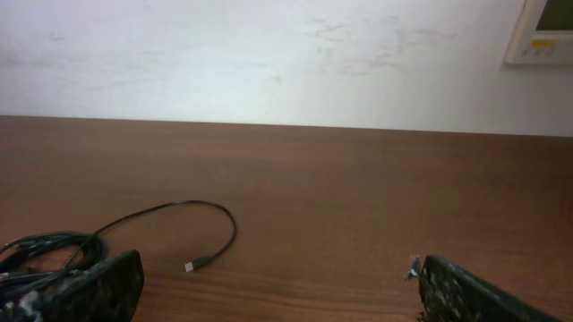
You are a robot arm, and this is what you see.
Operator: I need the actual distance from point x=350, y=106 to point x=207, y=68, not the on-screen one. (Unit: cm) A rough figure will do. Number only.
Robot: 30
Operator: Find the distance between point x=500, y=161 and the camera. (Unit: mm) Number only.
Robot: 492
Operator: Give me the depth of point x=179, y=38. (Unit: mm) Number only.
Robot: 562
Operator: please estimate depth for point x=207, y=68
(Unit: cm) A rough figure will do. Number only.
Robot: 59
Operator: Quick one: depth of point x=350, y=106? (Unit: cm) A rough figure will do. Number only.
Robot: 59
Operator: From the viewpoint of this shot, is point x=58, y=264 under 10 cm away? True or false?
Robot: false
